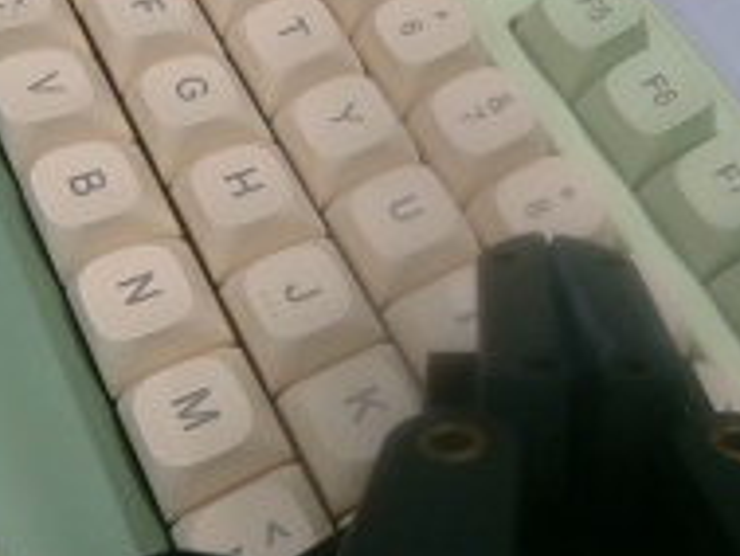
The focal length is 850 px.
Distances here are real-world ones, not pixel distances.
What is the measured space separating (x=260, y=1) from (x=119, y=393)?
2.72 inches

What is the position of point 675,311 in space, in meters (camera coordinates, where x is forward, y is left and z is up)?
(0.119, -0.044, -0.005)

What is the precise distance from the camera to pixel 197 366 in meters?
0.113

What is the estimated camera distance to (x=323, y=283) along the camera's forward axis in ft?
0.392

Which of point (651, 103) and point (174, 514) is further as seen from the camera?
point (651, 103)

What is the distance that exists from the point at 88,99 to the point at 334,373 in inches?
2.25

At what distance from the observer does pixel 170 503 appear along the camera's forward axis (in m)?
0.107

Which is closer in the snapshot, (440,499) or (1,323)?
(440,499)

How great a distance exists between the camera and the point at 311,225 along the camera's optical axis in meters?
0.125

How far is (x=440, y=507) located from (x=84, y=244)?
0.075 meters

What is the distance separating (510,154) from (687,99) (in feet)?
0.099

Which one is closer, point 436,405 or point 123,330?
point 436,405

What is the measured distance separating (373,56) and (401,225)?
0.105ft

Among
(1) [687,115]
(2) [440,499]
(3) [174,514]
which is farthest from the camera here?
(1) [687,115]

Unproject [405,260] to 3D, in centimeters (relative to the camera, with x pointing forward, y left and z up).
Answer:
(12.1, -0.5, 0.2)

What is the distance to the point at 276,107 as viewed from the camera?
13.7cm

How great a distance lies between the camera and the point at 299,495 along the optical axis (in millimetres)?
108

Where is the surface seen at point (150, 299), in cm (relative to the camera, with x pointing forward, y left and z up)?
(11.7, 2.8, -0.3)

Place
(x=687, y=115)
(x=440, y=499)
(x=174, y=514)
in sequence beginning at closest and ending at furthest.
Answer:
(x=440, y=499)
(x=174, y=514)
(x=687, y=115)

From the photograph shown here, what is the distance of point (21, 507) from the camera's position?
10.6cm

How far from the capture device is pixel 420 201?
125 mm

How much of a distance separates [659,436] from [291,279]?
0.197 ft

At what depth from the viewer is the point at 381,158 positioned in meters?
0.130
